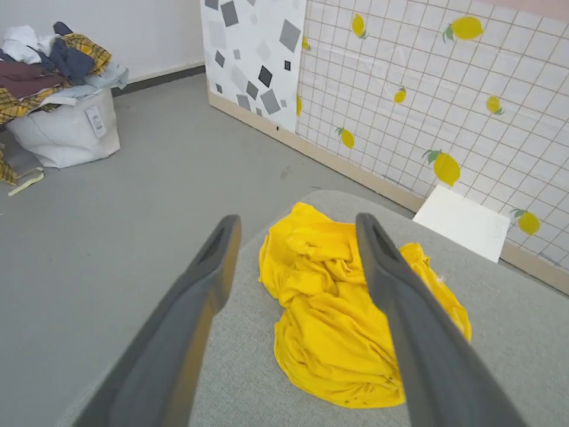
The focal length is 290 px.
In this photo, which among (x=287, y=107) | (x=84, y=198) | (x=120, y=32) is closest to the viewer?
(x=84, y=198)

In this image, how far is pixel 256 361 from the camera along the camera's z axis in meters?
0.291

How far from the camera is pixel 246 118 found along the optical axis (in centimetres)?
129.8

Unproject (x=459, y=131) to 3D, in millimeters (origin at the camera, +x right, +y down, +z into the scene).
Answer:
(476, -224, 765)

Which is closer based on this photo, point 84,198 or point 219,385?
point 219,385

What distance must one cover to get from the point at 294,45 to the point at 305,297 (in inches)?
36.48

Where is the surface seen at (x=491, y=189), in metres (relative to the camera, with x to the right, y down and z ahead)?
(0.577, -0.067, 0.787)

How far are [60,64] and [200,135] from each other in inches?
21.17

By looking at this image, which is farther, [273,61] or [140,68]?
[140,68]

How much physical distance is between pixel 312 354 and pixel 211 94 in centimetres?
136.5

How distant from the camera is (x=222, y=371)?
0.934 feet

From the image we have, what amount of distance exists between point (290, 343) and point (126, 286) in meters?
0.625

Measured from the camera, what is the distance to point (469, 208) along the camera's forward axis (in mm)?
819

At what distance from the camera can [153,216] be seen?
0.915 meters

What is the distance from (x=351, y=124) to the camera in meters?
0.969

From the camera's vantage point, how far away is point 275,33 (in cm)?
96.9

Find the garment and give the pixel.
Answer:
(324, 320)

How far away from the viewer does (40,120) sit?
0.894 m
